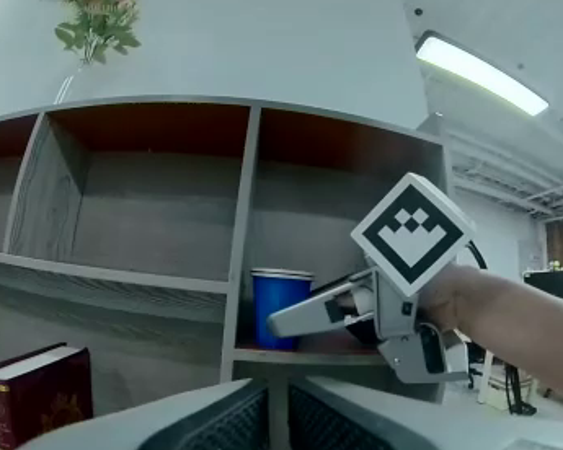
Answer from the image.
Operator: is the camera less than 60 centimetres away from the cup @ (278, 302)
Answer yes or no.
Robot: Yes
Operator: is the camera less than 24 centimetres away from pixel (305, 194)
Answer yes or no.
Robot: No
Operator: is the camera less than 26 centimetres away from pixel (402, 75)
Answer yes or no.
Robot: No
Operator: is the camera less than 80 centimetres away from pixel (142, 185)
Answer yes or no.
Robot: Yes
